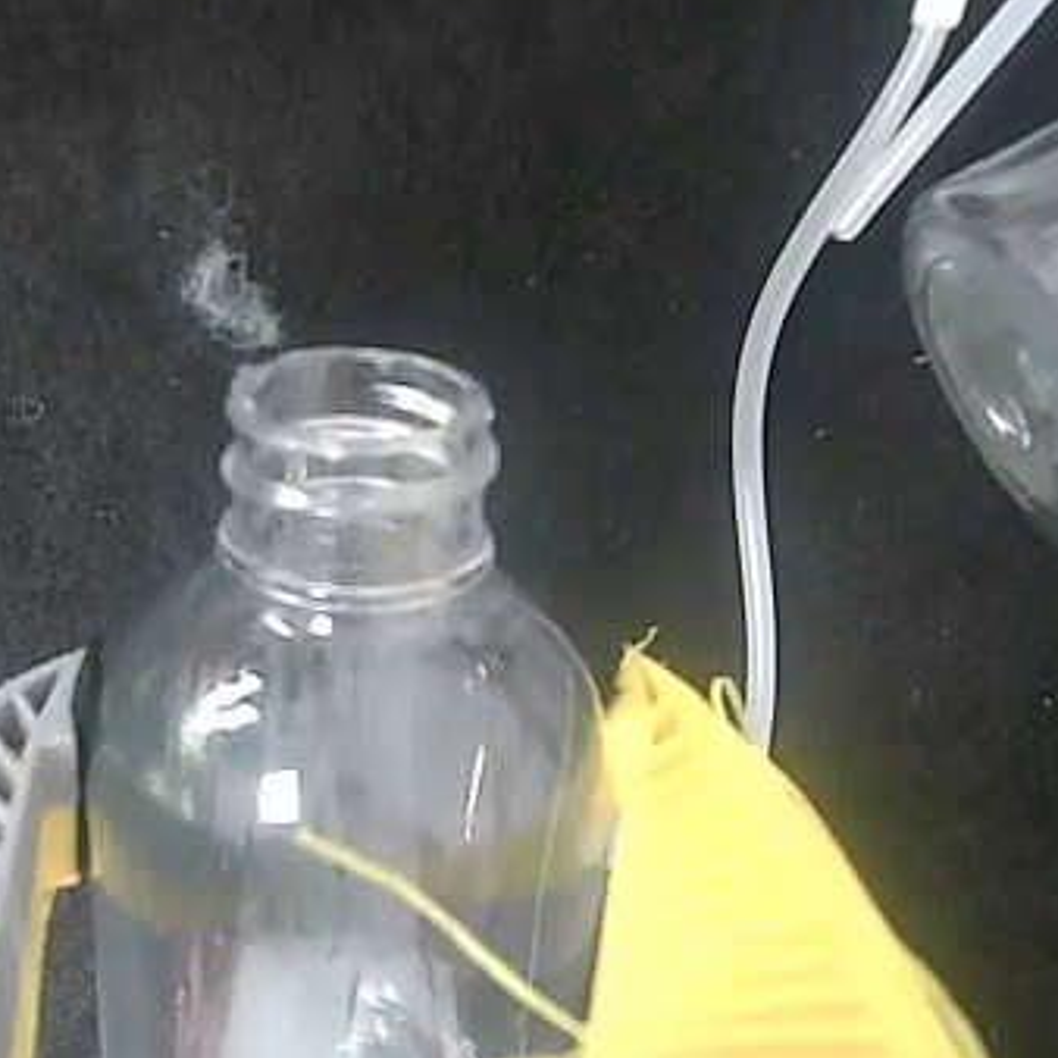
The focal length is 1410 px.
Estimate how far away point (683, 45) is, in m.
0.168
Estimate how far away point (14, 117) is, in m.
0.182
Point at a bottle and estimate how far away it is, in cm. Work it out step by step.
Position in the image: (349, 677)
Edge pixels: (89, 809), (608, 809)
Size in the image = 608 - 89 = 519 px
Physical size: about 4.6 cm
Depth = focal length * physical size / size in the image = 1410 * 4.6 / 519 = 12.5 cm
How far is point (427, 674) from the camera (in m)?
0.121
